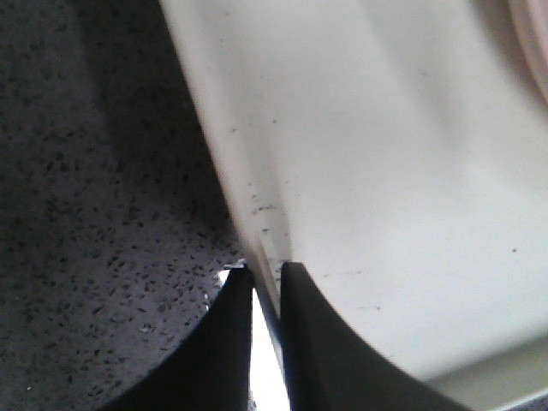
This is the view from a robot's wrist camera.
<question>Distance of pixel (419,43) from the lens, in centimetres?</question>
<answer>About 13.7cm.</answer>
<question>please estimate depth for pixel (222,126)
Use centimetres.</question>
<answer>About 13.4cm.</answer>
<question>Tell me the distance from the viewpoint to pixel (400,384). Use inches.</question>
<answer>About 2.5in.</answer>
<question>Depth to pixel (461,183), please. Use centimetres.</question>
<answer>About 15.0cm.</answer>
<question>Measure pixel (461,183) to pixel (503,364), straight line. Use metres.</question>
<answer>About 0.075m.</answer>
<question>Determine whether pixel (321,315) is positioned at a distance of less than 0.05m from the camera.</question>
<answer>Nope.</answer>
